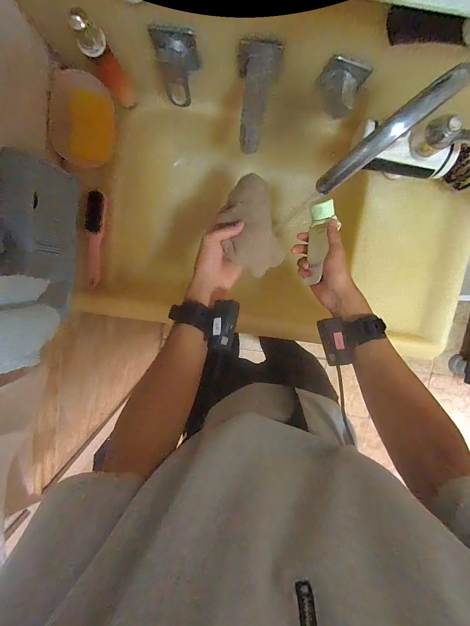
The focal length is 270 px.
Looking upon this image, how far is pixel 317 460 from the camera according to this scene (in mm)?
338

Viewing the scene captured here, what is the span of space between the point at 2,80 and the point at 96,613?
1.866ft

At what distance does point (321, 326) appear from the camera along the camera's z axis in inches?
15.86

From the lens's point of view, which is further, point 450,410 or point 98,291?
point 450,410

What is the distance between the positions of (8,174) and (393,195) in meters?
0.638

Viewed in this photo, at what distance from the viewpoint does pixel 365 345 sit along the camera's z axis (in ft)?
1.280

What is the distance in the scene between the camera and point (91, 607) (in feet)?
0.599

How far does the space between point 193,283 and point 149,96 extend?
382 mm

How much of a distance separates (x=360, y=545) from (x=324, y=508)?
0.043 m

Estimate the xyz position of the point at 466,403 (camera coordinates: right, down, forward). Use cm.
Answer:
(124.6, 49.1, 145.4)

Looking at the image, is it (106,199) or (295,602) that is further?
(106,199)

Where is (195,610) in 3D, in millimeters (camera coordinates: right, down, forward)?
(-26, 198, 179)

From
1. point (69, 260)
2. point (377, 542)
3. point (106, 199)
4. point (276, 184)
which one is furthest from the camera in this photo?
point (276, 184)

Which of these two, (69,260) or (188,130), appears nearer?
(69,260)

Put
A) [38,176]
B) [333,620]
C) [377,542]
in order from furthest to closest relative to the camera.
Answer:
[38,176] → [377,542] → [333,620]

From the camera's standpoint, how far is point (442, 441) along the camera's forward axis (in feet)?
1.076

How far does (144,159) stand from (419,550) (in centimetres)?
67.9

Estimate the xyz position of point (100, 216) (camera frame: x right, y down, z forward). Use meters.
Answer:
(-0.258, -0.186, 0.518)

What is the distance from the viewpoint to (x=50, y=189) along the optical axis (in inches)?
16.29

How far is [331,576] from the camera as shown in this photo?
0.197m

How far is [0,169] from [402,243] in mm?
689

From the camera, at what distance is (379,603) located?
0.581 feet

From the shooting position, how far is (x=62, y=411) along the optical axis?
0.608 metres
